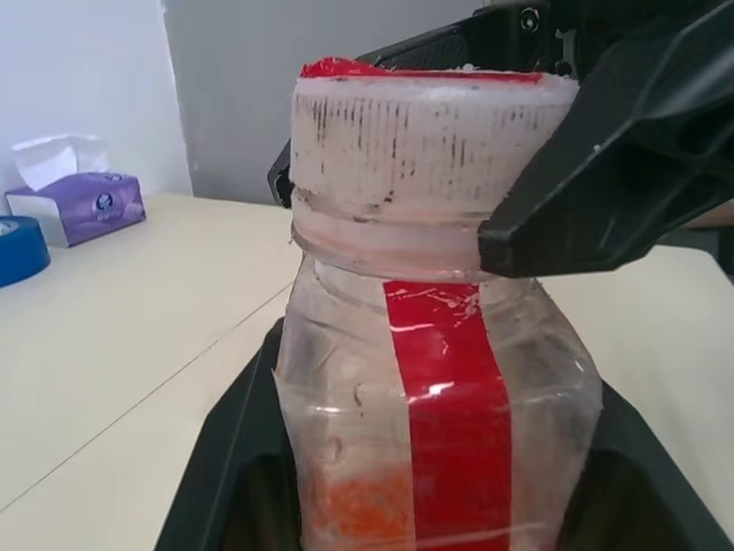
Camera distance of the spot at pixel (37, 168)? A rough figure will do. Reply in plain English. The spot at pixel (37, 168) is at a depth of 54 centimeters.
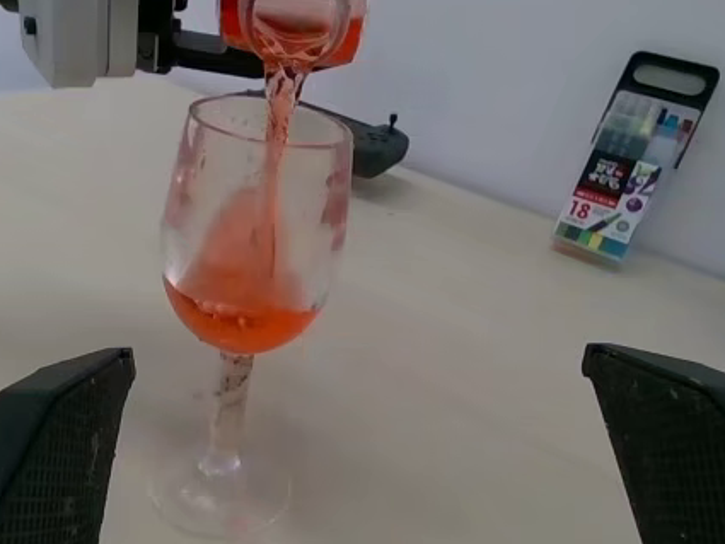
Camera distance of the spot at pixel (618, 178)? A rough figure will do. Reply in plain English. The spot at pixel (618, 178) is at a depth of 65 centimeters.
